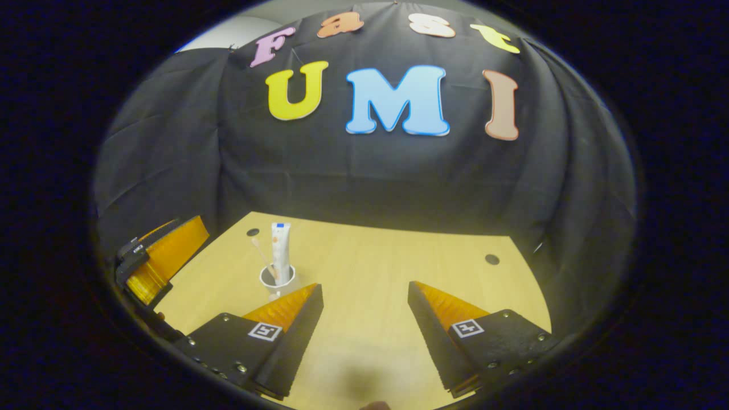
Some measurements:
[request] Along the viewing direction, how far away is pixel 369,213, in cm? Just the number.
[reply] 74.9
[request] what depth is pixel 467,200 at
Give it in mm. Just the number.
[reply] 593
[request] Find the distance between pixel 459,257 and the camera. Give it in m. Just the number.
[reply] 0.524
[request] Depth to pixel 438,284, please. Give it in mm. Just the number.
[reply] 435
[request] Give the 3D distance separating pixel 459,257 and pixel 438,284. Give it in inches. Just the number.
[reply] 5.9
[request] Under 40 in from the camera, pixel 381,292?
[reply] yes
